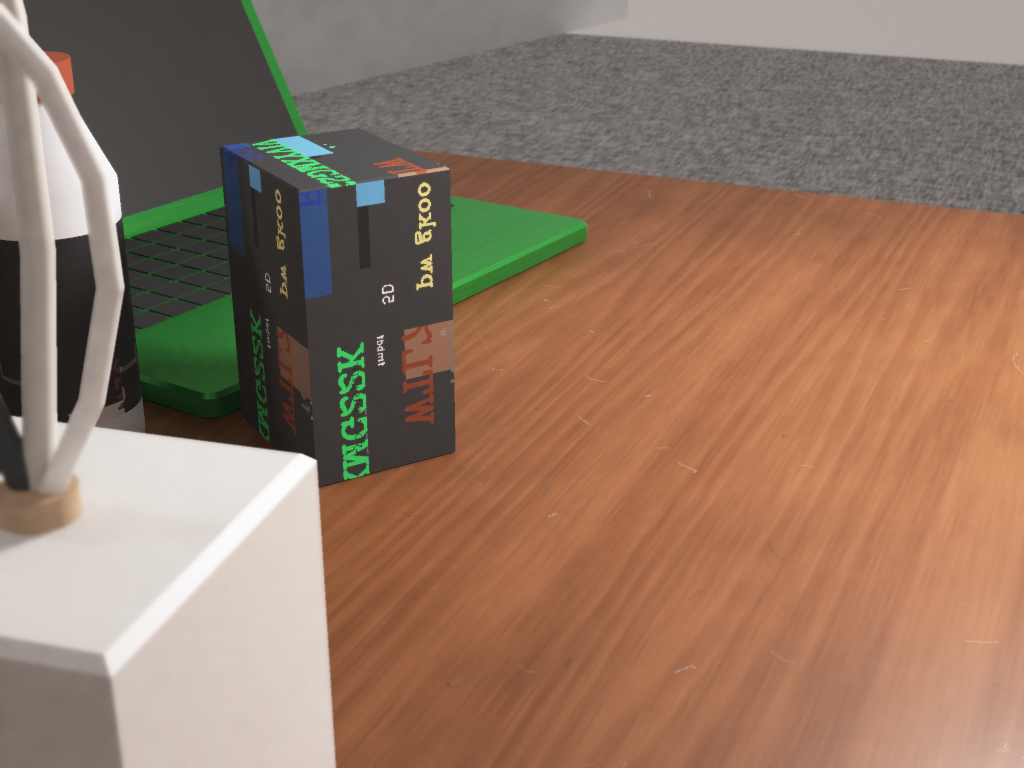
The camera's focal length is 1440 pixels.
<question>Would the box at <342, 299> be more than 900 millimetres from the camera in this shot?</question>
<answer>no</answer>
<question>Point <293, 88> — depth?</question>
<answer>4156 millimetres</answer>
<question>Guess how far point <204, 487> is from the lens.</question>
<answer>237 millimetres</answer>
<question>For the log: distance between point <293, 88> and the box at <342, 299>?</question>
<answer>3774 millimetres</answer>
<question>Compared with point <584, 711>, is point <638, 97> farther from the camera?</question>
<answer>yes</answer>
